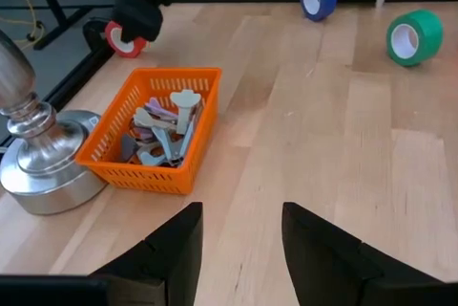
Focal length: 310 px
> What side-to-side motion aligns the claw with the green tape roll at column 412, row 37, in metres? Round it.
0.23 metres right
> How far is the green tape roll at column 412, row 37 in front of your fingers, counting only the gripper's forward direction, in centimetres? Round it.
roughly 30 centimetres
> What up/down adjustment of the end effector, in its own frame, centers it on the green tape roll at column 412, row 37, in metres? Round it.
0.07 metres up
